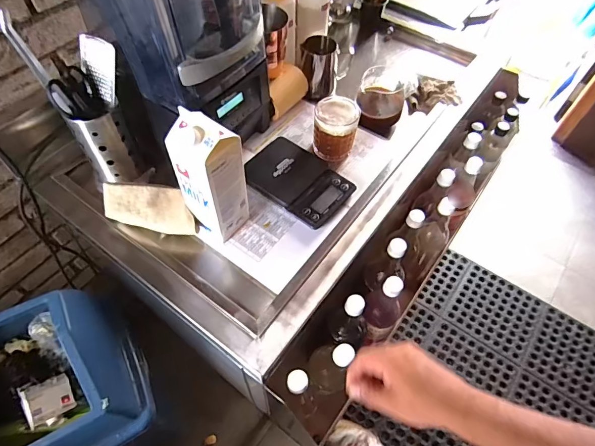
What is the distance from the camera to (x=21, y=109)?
68.2cm

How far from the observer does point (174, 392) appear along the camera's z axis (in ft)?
3.902

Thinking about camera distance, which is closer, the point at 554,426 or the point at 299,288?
the point at 554,426

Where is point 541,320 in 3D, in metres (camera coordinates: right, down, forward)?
(0.879, 0.351, 1.406)

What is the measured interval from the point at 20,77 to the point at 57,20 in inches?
4.63

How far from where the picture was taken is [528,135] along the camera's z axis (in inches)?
81.36

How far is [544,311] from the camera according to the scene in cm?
142.7

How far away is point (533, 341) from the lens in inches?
53.67

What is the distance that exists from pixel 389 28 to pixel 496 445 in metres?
0.992

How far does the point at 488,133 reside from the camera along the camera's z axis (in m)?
0.969

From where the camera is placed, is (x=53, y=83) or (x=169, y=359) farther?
(x=169, y=359)

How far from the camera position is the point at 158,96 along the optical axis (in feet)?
1.979

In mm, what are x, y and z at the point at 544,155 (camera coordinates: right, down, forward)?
(1225, -335, 1951)

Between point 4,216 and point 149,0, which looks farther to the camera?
point 4,216

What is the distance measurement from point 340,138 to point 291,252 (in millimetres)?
235

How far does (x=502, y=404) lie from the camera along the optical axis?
39.8cm

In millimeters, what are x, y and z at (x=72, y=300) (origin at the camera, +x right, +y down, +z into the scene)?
(-422, 146, 721)

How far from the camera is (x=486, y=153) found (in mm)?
992

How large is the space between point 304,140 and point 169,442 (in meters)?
0.984

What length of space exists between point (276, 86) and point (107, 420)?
696 mm

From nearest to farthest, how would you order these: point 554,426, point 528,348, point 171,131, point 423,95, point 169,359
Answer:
1. point 554,426
2. point 171,131
3. point 423,95
4. point 169,359
5. point 528,348

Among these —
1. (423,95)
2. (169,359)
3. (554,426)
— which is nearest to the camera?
(554,426)

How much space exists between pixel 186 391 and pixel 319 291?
817mm
